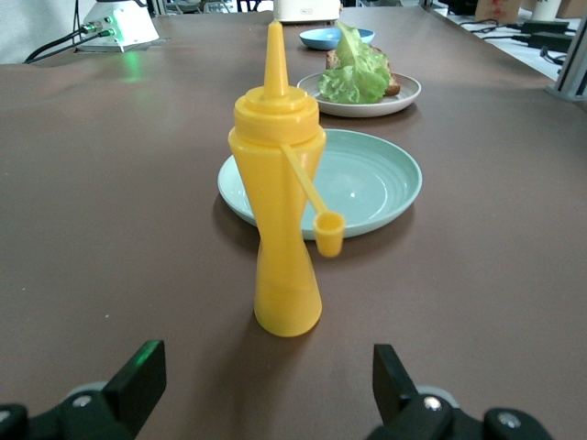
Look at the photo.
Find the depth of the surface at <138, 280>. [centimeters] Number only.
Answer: 27.6
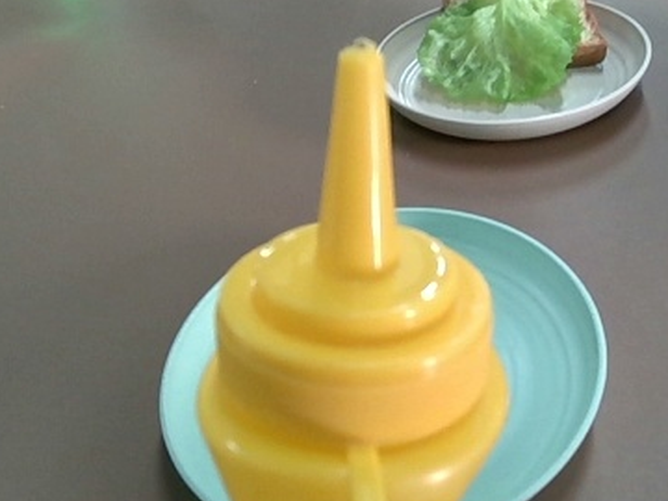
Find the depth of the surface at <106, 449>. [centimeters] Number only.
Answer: 34.0
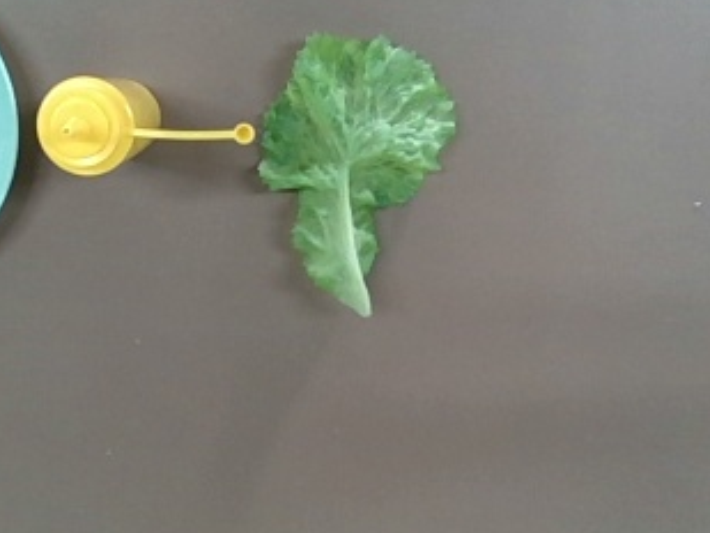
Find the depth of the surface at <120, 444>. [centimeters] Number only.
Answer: 59.8
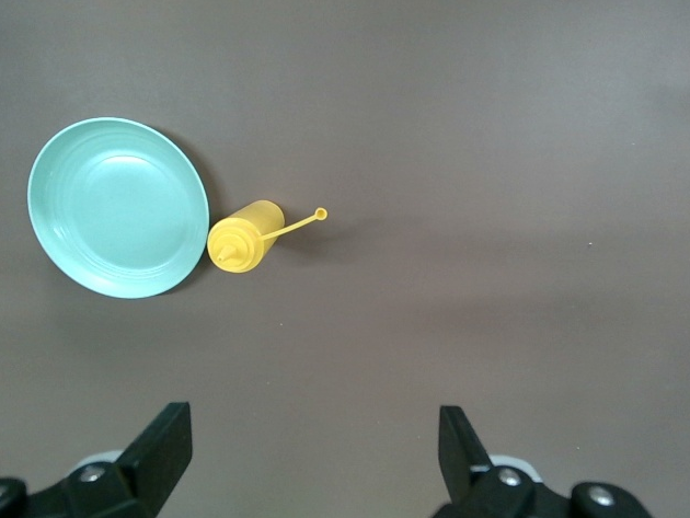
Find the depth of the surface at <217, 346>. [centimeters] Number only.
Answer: 52.9
